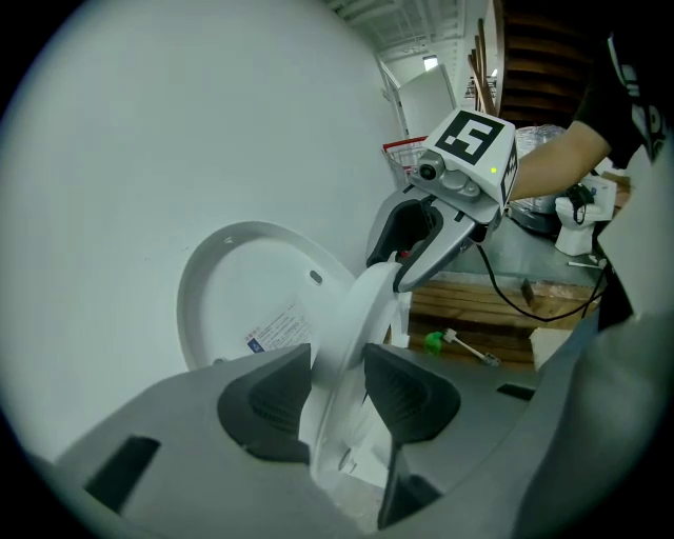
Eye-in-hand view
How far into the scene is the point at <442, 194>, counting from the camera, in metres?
About 0.144 metres.

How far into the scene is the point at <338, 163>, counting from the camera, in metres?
About 0.547 metres.

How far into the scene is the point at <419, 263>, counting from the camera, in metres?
About 0.142 metres.

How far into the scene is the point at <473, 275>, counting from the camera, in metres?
About 0.973 metres.

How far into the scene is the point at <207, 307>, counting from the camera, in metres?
About 0.207 metres.

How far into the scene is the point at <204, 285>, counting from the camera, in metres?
About 0.207 metres.

